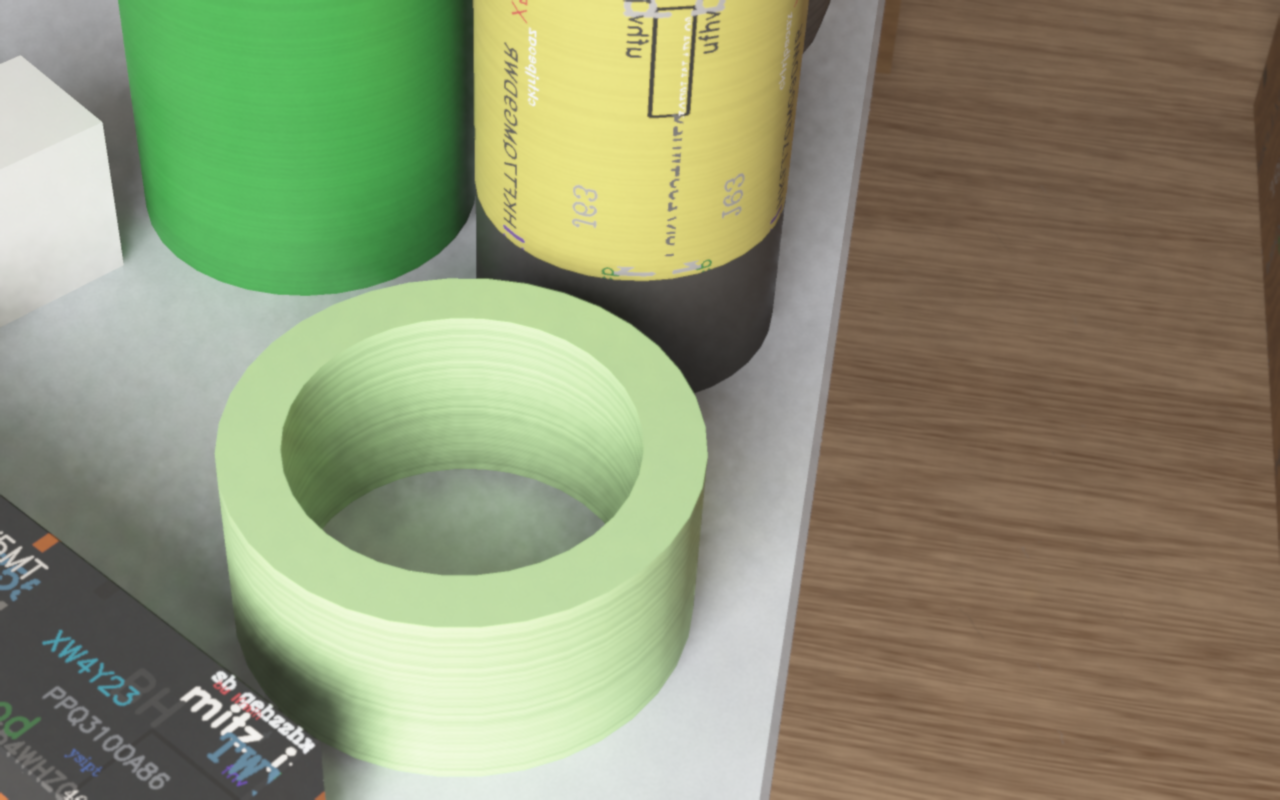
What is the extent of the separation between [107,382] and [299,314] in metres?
0.051

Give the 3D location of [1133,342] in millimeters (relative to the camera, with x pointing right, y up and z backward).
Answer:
(322, 37, -1486)

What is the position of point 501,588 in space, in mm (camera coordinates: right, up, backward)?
(-27, -37, -450)

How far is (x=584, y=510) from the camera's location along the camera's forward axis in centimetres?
53.1

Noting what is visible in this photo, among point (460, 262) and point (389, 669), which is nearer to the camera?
point (389, 669)

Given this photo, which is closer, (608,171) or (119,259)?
(608,171)

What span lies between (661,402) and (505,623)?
7.0 cm

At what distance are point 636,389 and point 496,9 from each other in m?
0.089

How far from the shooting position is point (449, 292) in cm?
51.2

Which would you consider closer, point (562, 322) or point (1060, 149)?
point (562, 322)

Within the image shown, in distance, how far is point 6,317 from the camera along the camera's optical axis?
1.860 ft

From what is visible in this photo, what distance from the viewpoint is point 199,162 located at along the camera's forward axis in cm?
55.8

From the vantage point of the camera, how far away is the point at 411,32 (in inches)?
21.23

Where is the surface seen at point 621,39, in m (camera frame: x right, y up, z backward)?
(-0.004, 0.076, -0.483)

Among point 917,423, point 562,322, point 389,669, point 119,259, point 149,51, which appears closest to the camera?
point 389,669

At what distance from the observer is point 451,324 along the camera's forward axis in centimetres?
50.7

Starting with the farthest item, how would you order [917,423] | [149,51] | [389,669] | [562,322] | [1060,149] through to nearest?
[1060,149]
[917,423]
[149,51]
[562,322]
[389,669]

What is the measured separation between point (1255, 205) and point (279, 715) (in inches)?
50.26

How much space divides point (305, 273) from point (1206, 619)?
2.833 feet

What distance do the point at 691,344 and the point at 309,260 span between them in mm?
101

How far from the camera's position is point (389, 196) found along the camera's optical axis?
56.7 centimetres

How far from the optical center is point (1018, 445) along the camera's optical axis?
1.413 metres

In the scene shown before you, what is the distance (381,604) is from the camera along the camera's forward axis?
445mm
